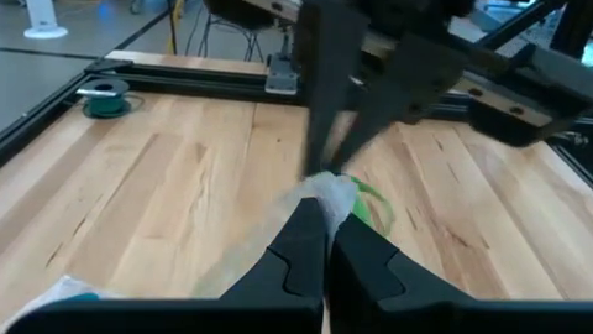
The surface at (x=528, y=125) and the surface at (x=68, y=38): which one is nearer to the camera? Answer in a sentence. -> In the comparison between the surface at (x=528, y=125) and the surface at (x=68, y=38), the closer to the camera is the surface at (x=528, y=125).
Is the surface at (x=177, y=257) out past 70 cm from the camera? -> Nope.
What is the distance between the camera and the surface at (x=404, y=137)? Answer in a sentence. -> The surface at (x=404, y=137) has a depth from the camera of 59.3 cm.
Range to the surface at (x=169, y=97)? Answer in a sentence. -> The depth of the surface at (x=169, y=97) is 62.9 cm.
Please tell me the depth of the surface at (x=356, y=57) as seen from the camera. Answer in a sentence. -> Along the camera's viewing axis, the surface at (x=356, y=57) is 15.9 cm out.
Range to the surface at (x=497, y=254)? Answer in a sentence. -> The surface at (x=497, y=254) sits 40.7 cm from the camera.
